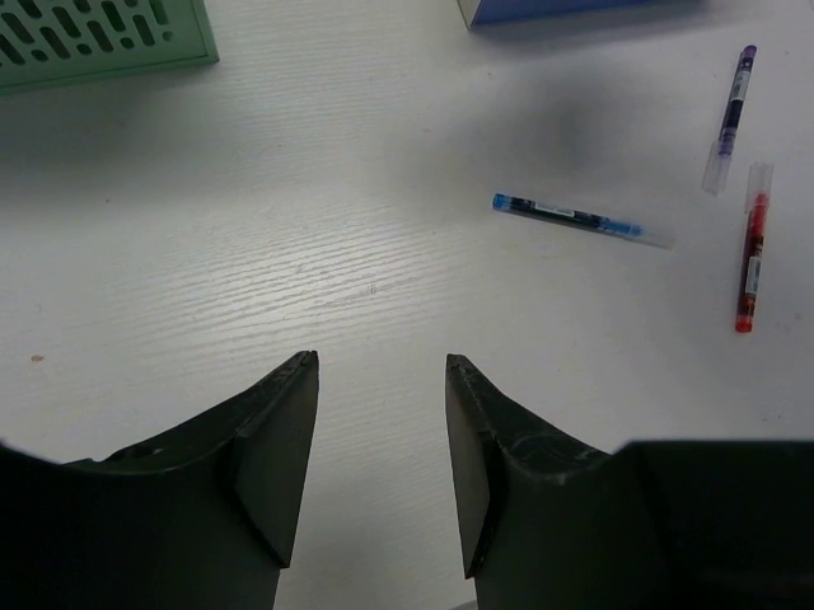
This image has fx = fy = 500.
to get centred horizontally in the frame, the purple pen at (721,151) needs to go left.
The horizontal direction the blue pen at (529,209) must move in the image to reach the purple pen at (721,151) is right.
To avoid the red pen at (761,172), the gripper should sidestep left.
